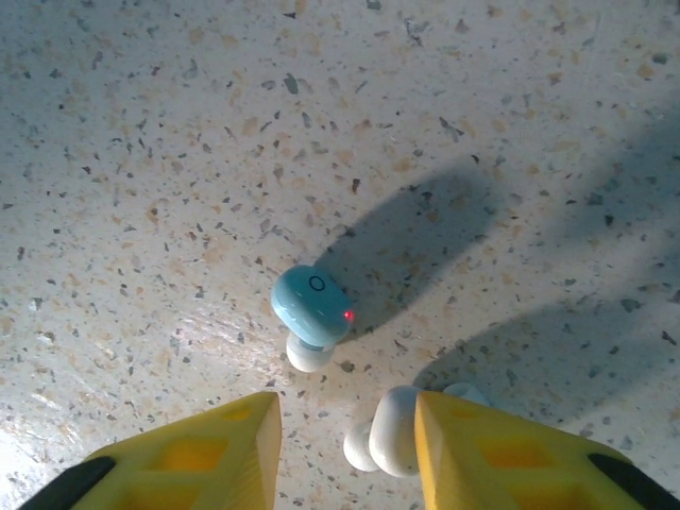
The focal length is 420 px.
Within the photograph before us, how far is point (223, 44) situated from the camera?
104 millimetres

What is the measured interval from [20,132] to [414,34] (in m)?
0.112

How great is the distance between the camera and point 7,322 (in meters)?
0.130

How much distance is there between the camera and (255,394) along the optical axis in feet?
0.289

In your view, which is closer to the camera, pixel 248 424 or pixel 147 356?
pixel 248 424

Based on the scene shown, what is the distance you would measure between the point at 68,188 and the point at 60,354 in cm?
5.2

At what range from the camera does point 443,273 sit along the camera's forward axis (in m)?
0.104

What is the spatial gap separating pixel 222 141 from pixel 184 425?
0.069 meters

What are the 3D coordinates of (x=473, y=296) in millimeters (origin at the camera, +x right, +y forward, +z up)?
(33, 104, -9)

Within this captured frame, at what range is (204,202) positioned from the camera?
0.367ft

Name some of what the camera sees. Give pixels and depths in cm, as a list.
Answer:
- speckled tabletop [158,160]: 11.2 cm

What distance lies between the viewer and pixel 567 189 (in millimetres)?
96

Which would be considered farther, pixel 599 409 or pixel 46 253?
pixel 46 253

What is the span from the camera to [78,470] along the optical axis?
61 millimetres

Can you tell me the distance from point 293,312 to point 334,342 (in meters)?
0.013

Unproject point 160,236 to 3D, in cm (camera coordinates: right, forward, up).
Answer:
(-5.0, 11.6, 0.6)

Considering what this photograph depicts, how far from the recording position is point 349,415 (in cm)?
11.5
